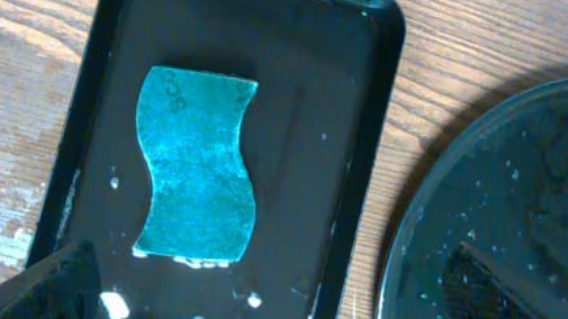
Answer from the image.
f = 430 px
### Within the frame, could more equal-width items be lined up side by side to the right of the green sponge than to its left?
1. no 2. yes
2

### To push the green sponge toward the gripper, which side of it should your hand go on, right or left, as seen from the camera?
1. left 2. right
1

